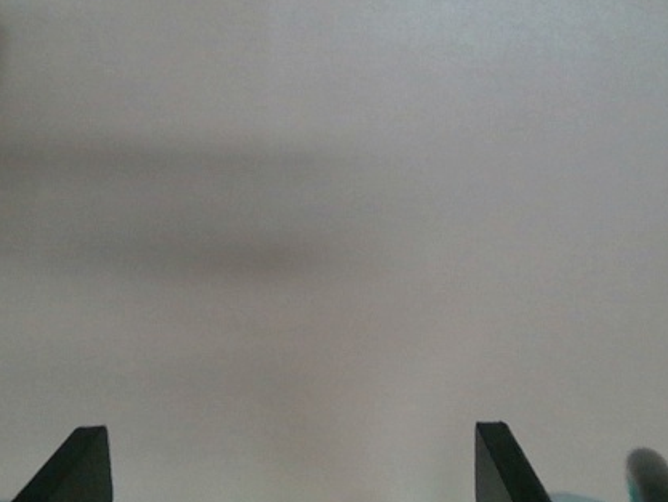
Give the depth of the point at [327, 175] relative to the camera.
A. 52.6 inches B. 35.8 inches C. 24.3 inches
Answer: C. 24.3 inches
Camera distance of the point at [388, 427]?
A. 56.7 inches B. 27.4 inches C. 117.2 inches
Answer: B. 27.4 inches
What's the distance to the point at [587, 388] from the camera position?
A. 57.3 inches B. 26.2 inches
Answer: B. 26.2 inches
